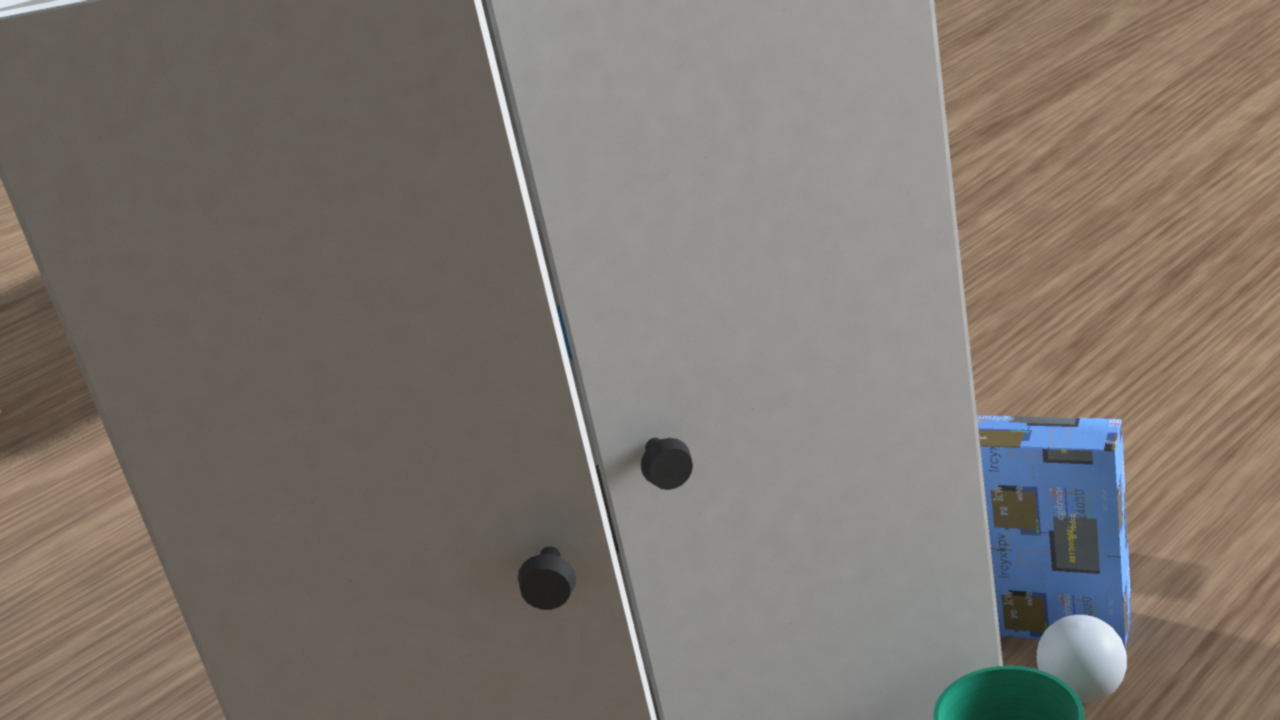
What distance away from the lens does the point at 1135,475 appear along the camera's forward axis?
3.931 feet

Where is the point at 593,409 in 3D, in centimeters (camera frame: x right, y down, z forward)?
(-2.4, 2.6, 77.6)

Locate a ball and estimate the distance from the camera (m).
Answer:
(1083, 656), 0.955 m

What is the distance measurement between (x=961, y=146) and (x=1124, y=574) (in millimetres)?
972

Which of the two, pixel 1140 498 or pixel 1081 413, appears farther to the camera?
pixel 1081 413

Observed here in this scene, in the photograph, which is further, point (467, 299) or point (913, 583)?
point (913, 583)

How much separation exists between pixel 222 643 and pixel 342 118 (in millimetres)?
291

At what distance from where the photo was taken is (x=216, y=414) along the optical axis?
2.274 feet

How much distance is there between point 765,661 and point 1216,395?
1.957 ft

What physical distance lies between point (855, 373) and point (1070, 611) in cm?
31.9

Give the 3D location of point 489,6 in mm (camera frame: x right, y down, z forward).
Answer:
(-69, -162, 686)

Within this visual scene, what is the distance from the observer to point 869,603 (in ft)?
2.910

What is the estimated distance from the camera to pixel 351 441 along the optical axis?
0.698 metres

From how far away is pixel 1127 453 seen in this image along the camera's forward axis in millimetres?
1227

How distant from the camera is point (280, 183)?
2.094ft

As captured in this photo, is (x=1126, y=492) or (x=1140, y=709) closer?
(x=1140, y=709)

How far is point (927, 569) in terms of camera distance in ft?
2.923

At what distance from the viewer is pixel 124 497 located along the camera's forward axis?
1495 mm
